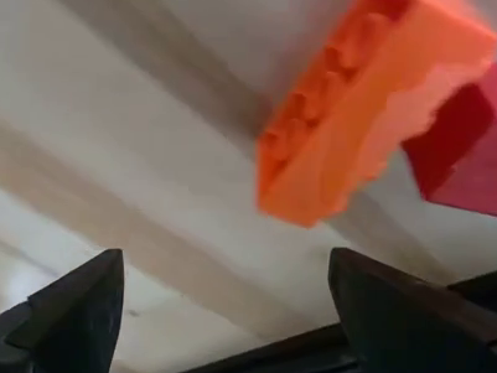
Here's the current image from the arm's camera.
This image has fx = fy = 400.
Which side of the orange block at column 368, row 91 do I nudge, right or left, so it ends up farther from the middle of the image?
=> left
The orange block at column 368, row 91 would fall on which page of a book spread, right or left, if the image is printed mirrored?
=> left
